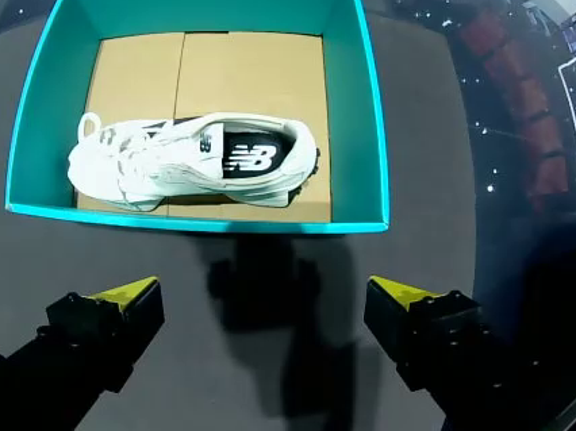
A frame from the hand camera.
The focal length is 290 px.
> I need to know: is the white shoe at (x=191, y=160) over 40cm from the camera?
no
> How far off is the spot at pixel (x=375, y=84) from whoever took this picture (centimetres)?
24.5cm
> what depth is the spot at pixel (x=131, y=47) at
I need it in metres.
0.326m
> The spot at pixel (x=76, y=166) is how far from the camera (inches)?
10.2in
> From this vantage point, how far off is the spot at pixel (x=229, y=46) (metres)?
0.354m
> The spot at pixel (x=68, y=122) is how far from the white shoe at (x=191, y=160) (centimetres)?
21.3cm
